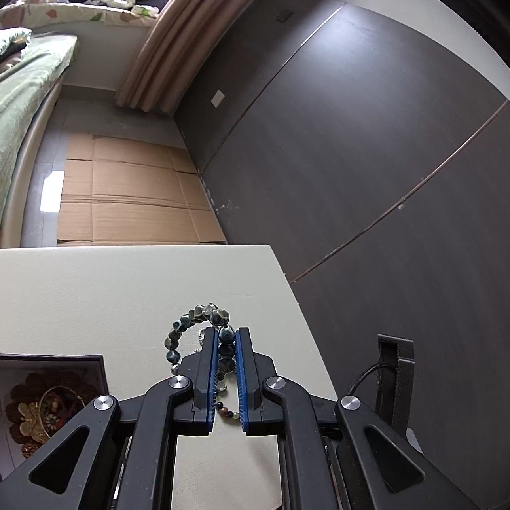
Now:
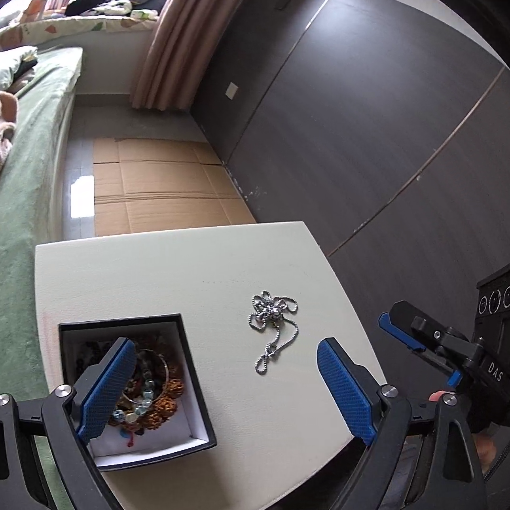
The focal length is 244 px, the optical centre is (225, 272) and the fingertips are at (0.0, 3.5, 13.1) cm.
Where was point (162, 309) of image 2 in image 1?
[94, 338]
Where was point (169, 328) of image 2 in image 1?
[91, 368]
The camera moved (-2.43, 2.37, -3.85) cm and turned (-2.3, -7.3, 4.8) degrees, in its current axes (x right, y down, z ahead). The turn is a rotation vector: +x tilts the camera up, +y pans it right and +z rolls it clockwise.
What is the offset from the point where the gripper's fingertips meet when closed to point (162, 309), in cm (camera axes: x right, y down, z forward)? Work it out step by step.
Same point in image 1: (94, 338)
Lens distortion: too large to triangulate
Depth by eye ≈ 25.8 cm
Right of the camera ≈ -6.8 cm
Down from the camera ≈ 4.0 cm
Offset = (right, down, depth) − fingertips = (-6.8, 4.0, 25.8) − (0.0, 3.5, 13.1) = (-6.8, 0.5, 12.7) cm
Would closing now pinch that exact spot? no
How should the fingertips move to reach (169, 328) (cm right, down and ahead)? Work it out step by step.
Same point in image 1: (91, 368)
Lens distortion: too large to triangulate
Depth by eye ≈ 20.2 cm
Right of the camera ≈ -4.8 cm
Down from the camera ≈ 4.9 cm
Offset = (right, down, depth) − fingertips = (-4.8, 4.9, 20.2) − (0.0, 3.5, 13.1) = (-4.8, 1.4, 7.1) cm
Would closing now pinch that exact spot? no
